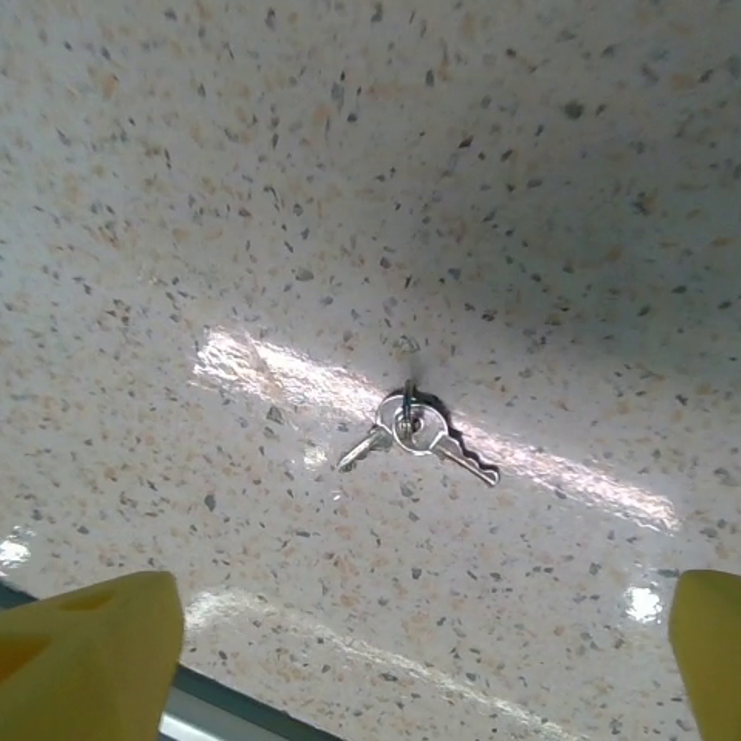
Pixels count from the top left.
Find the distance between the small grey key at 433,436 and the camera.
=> I'd estimate 14.9cm.
